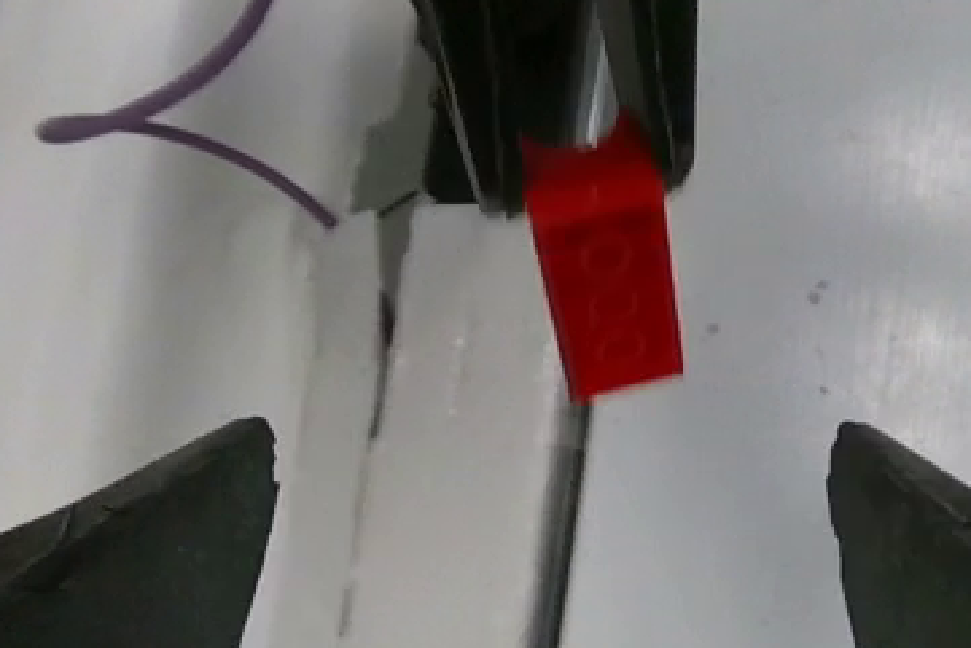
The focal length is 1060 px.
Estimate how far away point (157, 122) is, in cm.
58.1
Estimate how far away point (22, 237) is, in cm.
63.6
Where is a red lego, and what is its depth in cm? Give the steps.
Pixel: (601, 270)
Opposite edges: (540, 273), (669, 243)
Size in pixels = √((669 - 540)² + (273 - 243)²) = 132 px
True size ≈ 1.5 cm
Distance = focal length × true size / size in pixels = 1060 × 1.5 / 132 = 12.0 cm
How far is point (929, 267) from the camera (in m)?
0.353
